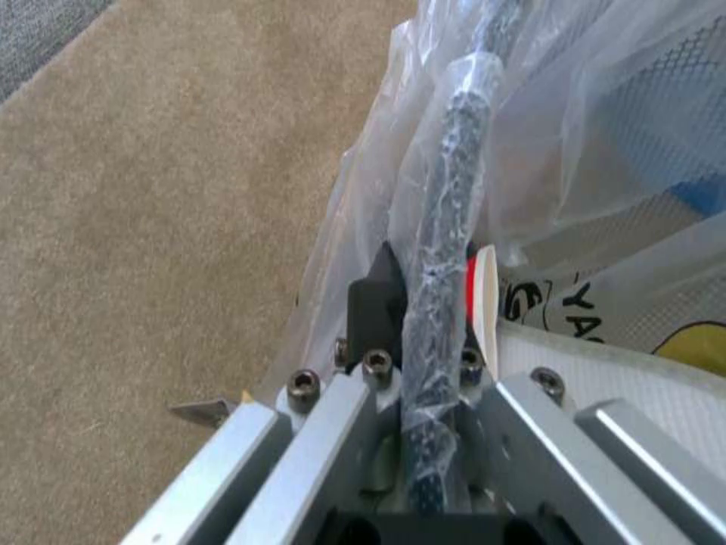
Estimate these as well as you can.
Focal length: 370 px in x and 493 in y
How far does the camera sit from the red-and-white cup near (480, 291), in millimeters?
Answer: The distance between the lens and the red-and-white cup near (480, 291) is 242 millimeters.
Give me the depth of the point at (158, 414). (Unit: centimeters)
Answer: The point at (158, 414) appears at a camera distance of 37.0 centimeters.
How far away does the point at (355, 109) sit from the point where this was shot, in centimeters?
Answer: The distance from the camera to the point at (355, 109) is 61.3 centimeters.
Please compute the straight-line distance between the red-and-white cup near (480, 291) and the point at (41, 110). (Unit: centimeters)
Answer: The vector from the red-and-white cup near (480, 291) to the point at (41, 110) has a length of 51.3 centimeters.
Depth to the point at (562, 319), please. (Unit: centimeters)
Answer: The point at (562, 319) has a depth from the camera of 25.5 centimeters.
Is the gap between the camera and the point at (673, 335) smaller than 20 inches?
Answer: yep
